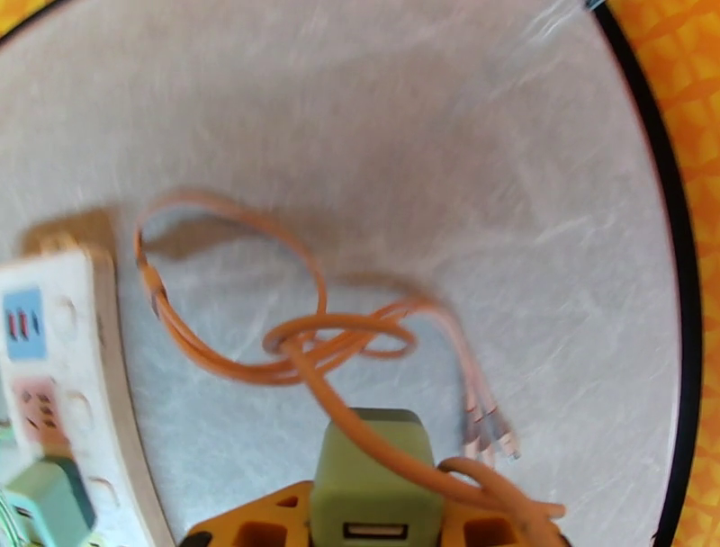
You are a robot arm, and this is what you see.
Query: Give the depth of the spot at pixel column 536, row 60 relative to the camera.
Result: about 21.0 cm
Query: Give me the range from the camera to the spot at pixel column 527, row 357.
Result: about 20.4 cm
Query: In three-dimensional space, how far apart are the spot at pixel column 527, row 357 and the spot at pixel column 615, row 170?
Result: about 15.7 cm
Query: Need depth of the spot at pixel column 320, row 278 from the camera.
Result: about 17.8 cm
